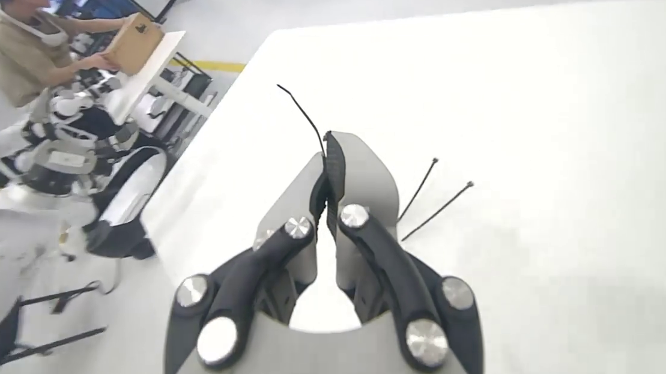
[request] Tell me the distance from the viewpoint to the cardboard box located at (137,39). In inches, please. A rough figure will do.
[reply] 58in.
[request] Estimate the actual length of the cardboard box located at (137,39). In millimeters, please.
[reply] 303mm.
